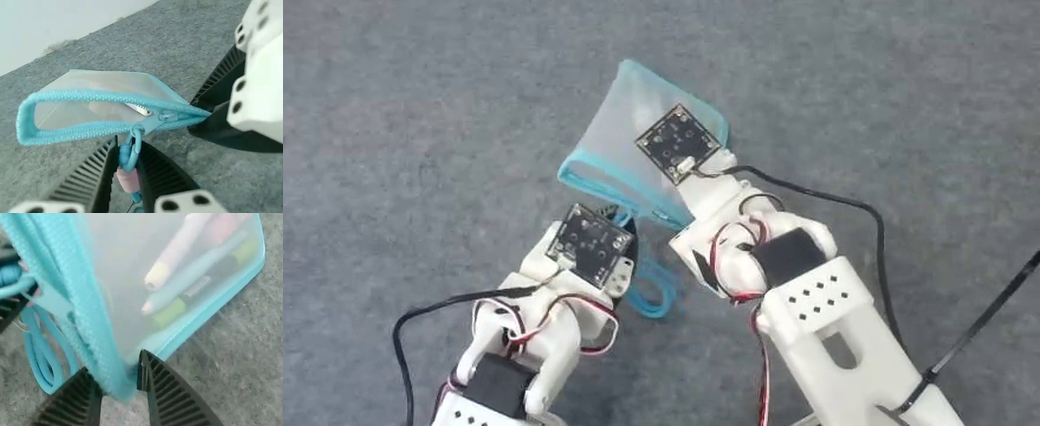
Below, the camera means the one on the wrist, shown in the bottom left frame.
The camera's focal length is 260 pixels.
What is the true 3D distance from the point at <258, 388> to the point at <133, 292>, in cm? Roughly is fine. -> 14 cm
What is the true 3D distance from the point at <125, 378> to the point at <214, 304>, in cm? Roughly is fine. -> 11 cm
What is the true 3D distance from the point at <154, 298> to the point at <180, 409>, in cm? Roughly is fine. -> 8 cm
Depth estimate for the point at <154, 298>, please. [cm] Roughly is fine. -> 16 cm
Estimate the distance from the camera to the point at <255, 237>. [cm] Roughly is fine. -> 22 cm
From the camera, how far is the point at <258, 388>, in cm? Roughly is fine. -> 21 cm
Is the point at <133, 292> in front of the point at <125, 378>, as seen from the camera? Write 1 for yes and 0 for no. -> 0
